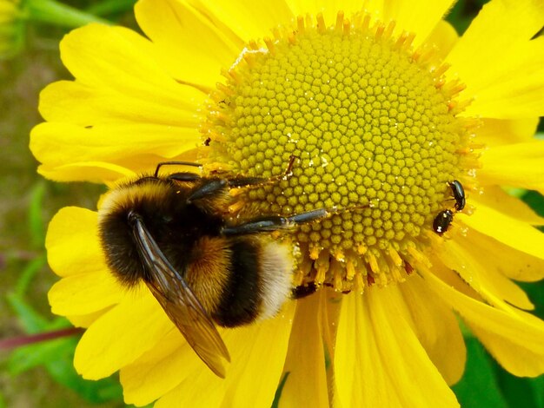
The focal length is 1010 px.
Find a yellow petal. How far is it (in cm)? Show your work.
Pixel: (107, 147)
Edges: (32, 152), (199, 141)
Apparent size = √((199 − 32)² + (152 − 141)²) = 167 px
Physical size ≈ 1.4 cm
Depth = focal length × physical size ÷ apparent size = 1010 × 1.4 ÷ 167 = 8.5 cm
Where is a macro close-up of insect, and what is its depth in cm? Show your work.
Pixel: (198, 253)
Edges: (109, 194), (280, 308)
Apparent size = √((280 − 109)² + (308 − 194)²) = 206 px
Physical size ≈ 1.4 cm
Depth = focal length × physical size ÷ apparent size = 1010 × 1.4 ÷ 206 = 6.9 cm
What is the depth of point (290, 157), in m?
0.073
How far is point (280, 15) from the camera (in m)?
0.085
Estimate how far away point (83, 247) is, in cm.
8.3
